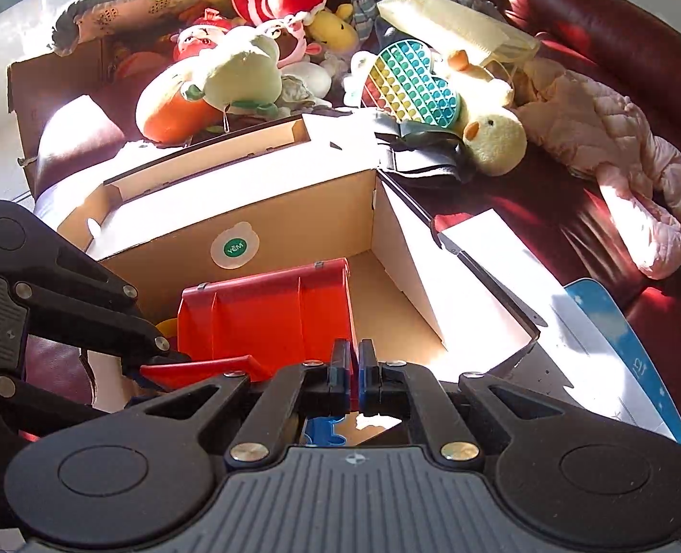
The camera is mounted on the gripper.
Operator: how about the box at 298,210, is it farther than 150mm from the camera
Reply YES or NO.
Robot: YES
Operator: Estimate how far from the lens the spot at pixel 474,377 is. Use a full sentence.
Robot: Relative to the camera, the spot at pixel 474,377 sits at a depth of 8.9cm.
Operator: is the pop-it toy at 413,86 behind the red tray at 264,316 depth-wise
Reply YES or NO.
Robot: YES
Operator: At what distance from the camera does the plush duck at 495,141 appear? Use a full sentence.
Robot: The camera sees the plush duck at 495,141 at a depth of 47.3cm.
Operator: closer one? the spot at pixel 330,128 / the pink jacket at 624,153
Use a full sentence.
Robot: In the depth comparison of the spot at pixel 330,128 and the pink jacket at 624,153, the closer one is the spot at pixel 330,128.
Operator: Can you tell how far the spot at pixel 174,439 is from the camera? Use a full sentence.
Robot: The spot at pixel 174,439 appears at a camera distance of 5.7cm.
